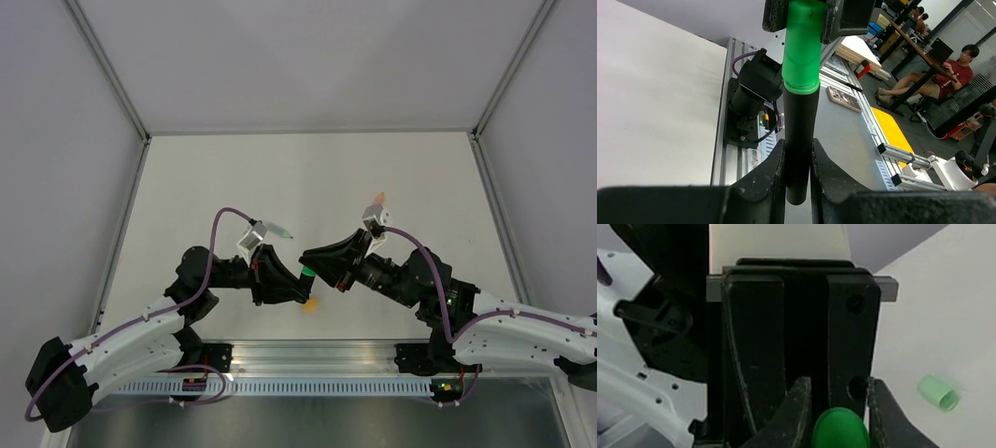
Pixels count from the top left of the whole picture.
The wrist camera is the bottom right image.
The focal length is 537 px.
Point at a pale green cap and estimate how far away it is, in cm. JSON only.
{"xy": [938, 392], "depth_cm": 55.3}
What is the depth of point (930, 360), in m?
0.61
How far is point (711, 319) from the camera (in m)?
0.22
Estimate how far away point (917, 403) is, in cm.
57.5
